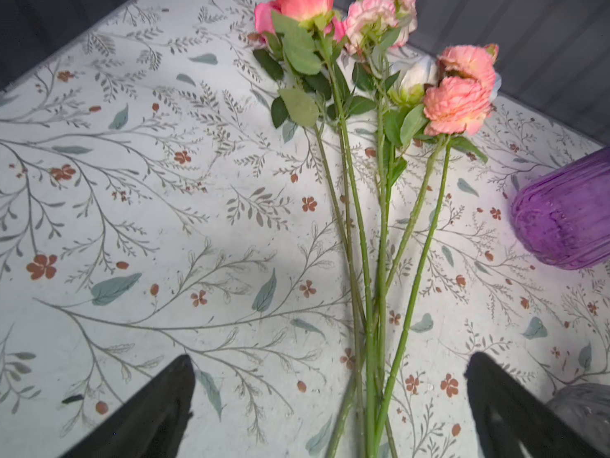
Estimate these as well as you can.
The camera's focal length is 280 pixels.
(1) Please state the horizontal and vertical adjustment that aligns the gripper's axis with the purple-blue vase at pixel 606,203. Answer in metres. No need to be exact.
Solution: 0.26 metres to the right and 0.02 metres down
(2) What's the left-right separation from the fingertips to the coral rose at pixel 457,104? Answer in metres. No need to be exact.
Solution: 0.14 metres to the right
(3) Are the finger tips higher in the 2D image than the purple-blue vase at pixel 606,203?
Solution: no
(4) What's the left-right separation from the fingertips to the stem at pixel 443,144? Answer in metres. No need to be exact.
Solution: 0.14 metres to the right
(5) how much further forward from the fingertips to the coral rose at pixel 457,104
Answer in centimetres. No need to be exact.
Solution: 24 centimetres
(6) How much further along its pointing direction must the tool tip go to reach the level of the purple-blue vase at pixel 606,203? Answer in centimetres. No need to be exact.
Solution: 17 centimetres
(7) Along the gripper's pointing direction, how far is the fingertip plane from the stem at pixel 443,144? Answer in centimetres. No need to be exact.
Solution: 27 centimetres
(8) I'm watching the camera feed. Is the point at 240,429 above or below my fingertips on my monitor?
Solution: below
